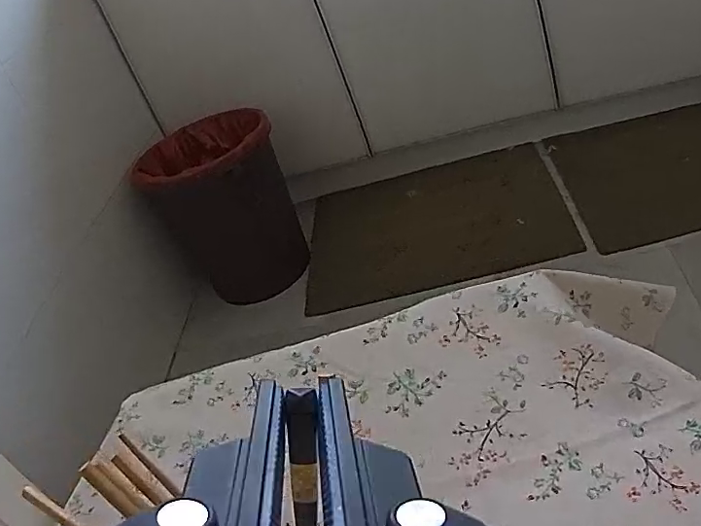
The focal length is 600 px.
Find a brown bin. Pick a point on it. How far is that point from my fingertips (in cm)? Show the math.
Where the fingertips would meet: at (307, 419), depth ≈ 12.9 cm
Brown bin: at (212, 179), depth ≈ 96.2 cm
Forward = object depth - fingertip depth = 96.2 - 12.9 = 83.3 cm
Right of the fingertips ≈ -14.7 cm
Down from the fingertips ≈ -15.8 cm
Distance = sqrt(forward^2 + right^2 + down^2) = sqrt(83.3^2 + (-14.7)^2 + (-15.8)^2) = 86.1 cm
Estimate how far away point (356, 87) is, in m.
1.140
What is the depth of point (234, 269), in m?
1.092
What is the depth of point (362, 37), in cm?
107.3
